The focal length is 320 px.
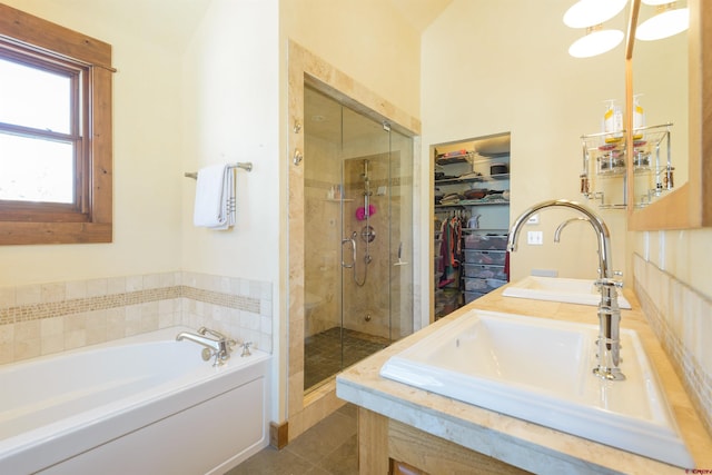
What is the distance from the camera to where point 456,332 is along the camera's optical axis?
1.01 metres

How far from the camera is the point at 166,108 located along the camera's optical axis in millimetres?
2348

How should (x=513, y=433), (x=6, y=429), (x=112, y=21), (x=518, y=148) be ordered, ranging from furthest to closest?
(x=518, y=148) > (x=112, y=21) > (x=6, y=429) > (x=513, y=433)

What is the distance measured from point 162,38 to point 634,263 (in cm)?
330

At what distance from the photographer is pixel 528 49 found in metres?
2.62

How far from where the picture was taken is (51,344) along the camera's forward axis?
6.10 ft

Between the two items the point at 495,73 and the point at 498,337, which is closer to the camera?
the point at 498,337

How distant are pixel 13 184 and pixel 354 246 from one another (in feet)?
7.58

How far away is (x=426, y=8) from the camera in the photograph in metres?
2.91

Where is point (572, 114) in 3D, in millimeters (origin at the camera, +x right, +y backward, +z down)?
(1623, -2432, -926)

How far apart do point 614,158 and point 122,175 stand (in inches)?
118

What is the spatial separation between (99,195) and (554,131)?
3217mm

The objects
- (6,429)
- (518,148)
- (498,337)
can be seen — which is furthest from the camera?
(518,148)

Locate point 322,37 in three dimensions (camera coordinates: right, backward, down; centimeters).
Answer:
(-22, -210, -130)

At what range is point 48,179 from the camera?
75.0 inches

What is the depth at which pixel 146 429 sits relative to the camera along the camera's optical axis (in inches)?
53.6

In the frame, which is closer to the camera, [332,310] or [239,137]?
[239,137]

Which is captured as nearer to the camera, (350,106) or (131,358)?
(131,358)

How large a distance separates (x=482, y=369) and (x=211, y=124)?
217 centimetres

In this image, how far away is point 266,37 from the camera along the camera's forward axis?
73.2 inches

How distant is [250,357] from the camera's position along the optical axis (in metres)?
1.81

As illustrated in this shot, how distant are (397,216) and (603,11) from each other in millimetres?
2045

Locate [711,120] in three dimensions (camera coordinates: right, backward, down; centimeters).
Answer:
(39, -36, -13)
